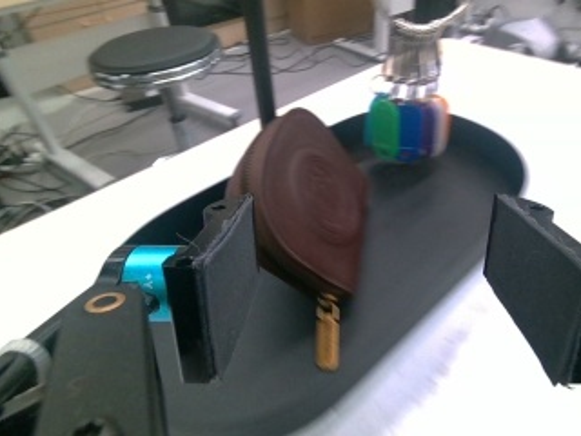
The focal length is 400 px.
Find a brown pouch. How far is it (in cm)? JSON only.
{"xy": [304, 180], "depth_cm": 21.1}
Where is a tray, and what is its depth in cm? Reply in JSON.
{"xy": [271, 395], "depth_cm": 18.6}
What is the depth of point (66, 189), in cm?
142.9
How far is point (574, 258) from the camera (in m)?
0.073
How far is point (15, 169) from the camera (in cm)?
152.6
